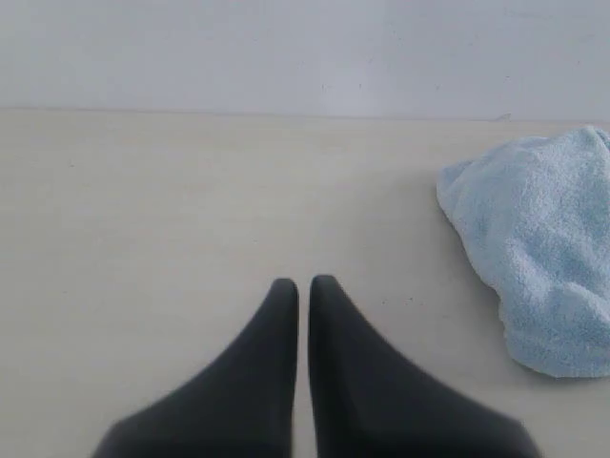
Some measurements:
I'm trying to figure out if the spot at pixel (193, 373) or the spot at pixel (410, 208) is closer to the camera. Which? Answer: the spot at pixel (193, 373)
Seen from the camera, which is farther off, the spot at pixel (134, 133) or the spot at pixel (447, 232)? Answer: the spot at pixel (134, 133)
Work out how far the spot at pixel (34, 310) is from the camera's viewpoint. Answer: 352 millimeters
Let me know the depth of the spot at pixel (549, 74). Answer: 643 millimeters
Determine the distance from the spot at pixel (447, 232) to the spot at pixel (134, 133). Answer: 406 millimeters
